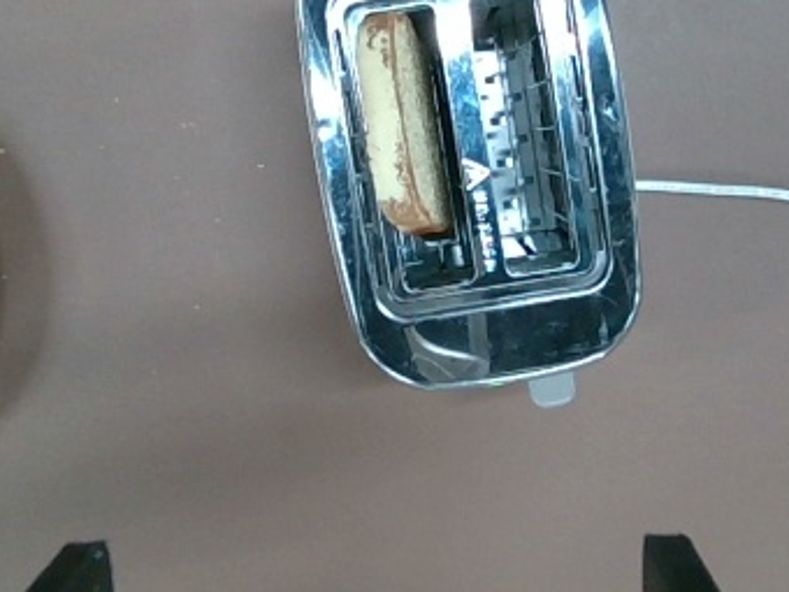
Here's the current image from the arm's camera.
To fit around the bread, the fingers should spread 0.04 metres.
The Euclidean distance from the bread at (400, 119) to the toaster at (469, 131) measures 0.03 metres.
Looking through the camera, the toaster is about 0.45 metres away.
